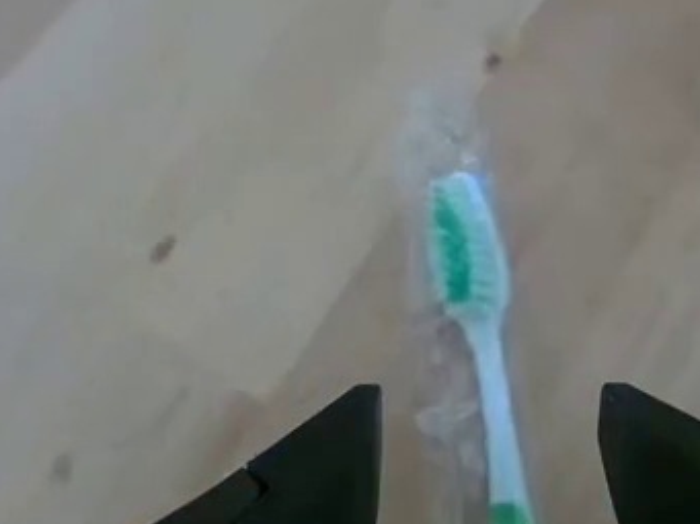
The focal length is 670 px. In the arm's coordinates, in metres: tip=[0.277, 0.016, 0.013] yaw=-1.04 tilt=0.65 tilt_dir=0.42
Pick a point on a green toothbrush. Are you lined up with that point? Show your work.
Green toothbrush: at (499, 418)
Spot straight below the gripper: (467, 421)
Error right in the image ≈ 0.006 m
Error up in the image ≈ 0.000 m
Image right, in the arm's axes = (cos(yaw), sin(yaw)) = (cos(-1.04), sin(-1.04)) = (0.506, -0.862)
Image up, in the arm's axes = (-sin(yaw), cos(yaw)) = (0.862, 0.506)
Move = error right * image right + error up * image up = 0.006 * (0.506, -0.862) + 0.000 * (0.862, 0.506) = (0.003, -0.005) m
Target = tip + move = (0.277, 0.016) + (0.003, -0.005) = (0.280, 0.011) m
Length of the move = sqrt(0.003^2 + (-0.005)^2) = 0.006 m
Lined up (within 0.02 m)? 0.006 < 0.02, so yes
